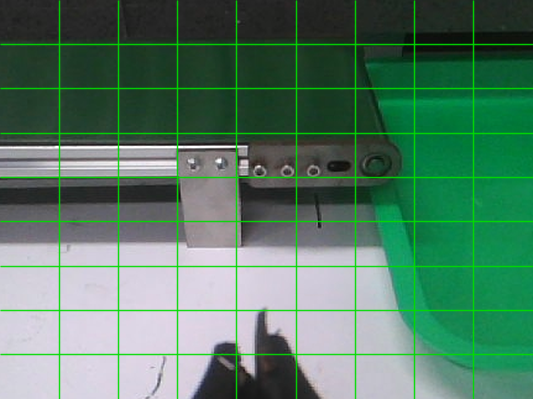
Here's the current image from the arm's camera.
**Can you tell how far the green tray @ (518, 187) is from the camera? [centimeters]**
I'd estimate 40.5 centimetres.

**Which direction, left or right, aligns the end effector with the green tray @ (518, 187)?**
Confirmed: right.

